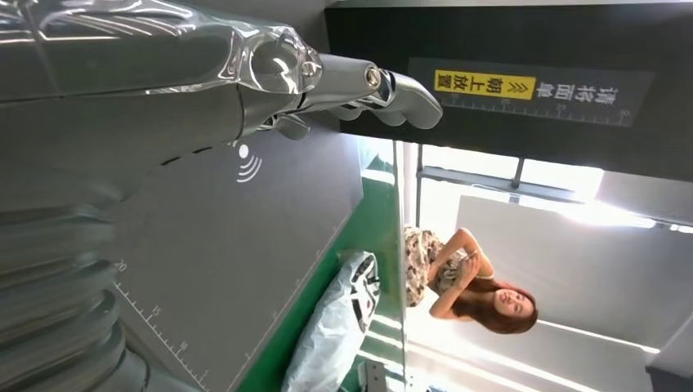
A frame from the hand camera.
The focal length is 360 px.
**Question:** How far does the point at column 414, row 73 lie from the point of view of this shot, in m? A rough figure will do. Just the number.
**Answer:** 0.34

